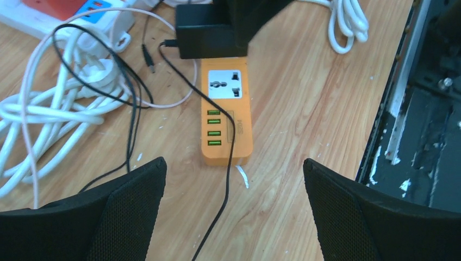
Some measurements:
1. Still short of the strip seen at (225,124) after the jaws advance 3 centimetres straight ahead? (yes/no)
yes
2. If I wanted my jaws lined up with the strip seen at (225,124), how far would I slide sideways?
left by 0.9 centimetres
